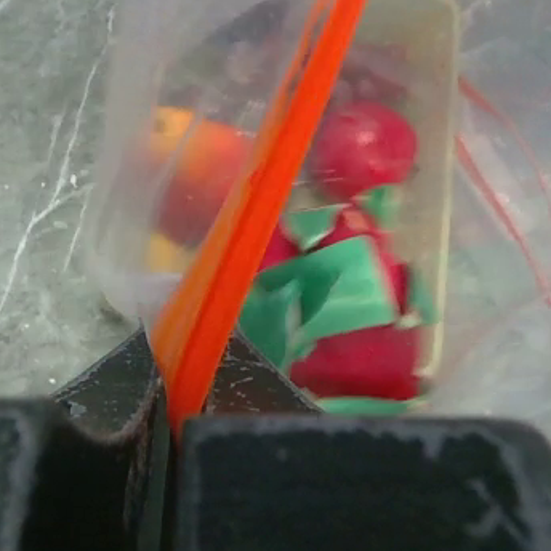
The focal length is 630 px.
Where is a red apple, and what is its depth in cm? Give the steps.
Pixel: (364, 149)
Edges: (348, 106), (374, 187)
Size in the image = √((374 - 348)² + (187 - 106)²) = 85 px
Real size ≈ 6.0 cm
Depth = focal length × real size / size in the image = 630 × 6.0 / 85 = 44.5 cm
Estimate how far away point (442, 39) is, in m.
0.471
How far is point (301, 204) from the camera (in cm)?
41.8
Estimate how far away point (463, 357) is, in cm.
48.3
